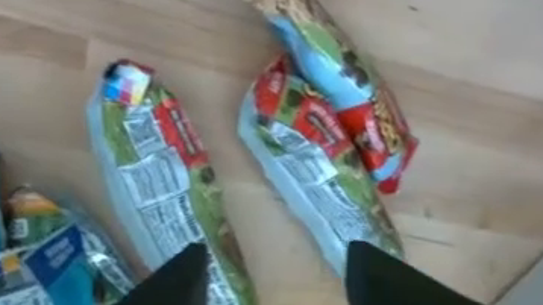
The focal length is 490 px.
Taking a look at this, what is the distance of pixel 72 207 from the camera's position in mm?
191

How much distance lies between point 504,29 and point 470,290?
0.465ft

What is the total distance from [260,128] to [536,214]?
187 mm

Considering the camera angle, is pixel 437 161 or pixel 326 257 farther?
pixel 437 161

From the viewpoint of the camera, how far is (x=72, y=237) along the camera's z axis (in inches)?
6.76

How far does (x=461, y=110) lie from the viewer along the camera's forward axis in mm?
262

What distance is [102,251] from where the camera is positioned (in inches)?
7.38

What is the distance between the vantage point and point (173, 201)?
0.191 m

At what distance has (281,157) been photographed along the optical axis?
21.2cm

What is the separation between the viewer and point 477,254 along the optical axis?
27.7 centimetres

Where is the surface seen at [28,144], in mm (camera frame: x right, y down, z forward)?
(-94, -3, 186)

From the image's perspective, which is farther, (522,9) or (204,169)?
(522,9)

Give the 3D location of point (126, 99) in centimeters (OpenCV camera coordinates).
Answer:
(-5.3, -1.9, 17.8)

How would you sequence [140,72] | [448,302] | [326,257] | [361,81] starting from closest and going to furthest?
1. [448,302]
2. [140,72]
3. [361,81]
4. [326,257]

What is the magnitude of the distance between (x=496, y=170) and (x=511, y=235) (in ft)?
0.135

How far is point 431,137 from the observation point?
0.844ft
